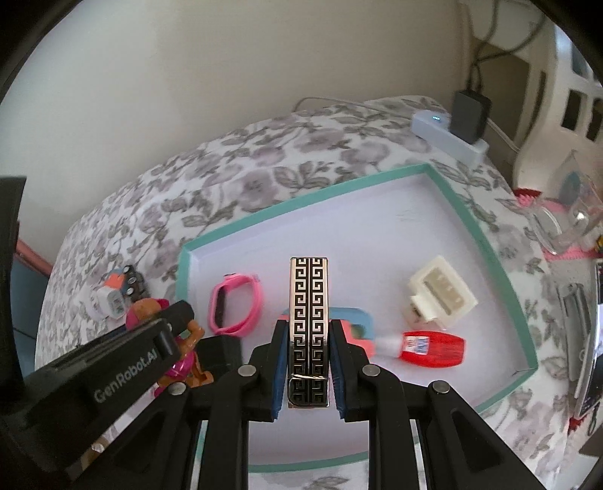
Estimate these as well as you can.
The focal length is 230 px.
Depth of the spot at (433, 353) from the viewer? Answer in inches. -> 5.5 in
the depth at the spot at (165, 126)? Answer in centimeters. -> 39.0 cm
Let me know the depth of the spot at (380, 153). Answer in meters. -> 0.272 m
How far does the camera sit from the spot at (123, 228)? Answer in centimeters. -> 35.6 cm
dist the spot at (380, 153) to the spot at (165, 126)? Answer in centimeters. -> 47.1 cm
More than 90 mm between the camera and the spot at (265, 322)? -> Yes
